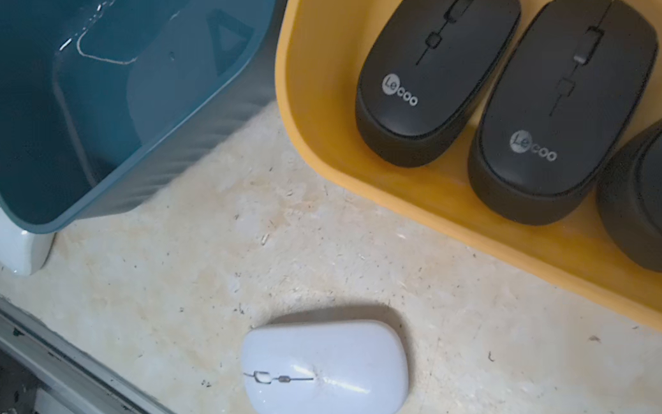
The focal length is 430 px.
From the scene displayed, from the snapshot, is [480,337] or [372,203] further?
[372,203]

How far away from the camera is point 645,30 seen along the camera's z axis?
0.167 meters

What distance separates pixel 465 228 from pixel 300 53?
0.104 m

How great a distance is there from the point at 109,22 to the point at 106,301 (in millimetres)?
197

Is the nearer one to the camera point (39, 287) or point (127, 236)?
point (127, 236)

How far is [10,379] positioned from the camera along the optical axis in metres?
0.396

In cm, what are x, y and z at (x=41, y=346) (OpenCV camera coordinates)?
(-25.2, 11.5, 40.1)

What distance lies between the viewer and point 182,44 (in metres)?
0.303

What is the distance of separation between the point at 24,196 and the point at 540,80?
314 mm

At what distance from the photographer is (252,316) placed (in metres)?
0.293

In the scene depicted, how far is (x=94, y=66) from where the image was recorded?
34.1 centimetres

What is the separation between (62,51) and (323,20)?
25.3 centimetres

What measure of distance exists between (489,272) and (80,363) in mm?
345

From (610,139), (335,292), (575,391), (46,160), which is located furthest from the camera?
(46,160)

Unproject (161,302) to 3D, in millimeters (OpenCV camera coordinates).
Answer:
(-123, 66, 329)

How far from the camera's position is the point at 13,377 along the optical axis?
39.4 cm

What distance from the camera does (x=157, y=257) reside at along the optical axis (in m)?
0.328

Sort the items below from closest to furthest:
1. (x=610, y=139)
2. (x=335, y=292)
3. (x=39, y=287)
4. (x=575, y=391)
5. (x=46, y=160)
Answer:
(x=610, y=139)
(x=575, y=391)
(x=335, y=292)
(x=46, y=160)
(x=39, y=287)

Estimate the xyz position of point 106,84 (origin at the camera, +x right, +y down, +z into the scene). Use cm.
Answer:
(-16.4, -8.4, 33.7)

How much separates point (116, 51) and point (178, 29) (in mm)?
59

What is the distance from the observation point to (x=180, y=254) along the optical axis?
12.48 inches

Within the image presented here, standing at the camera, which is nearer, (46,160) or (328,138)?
(328,138)

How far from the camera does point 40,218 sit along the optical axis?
11.58 inches
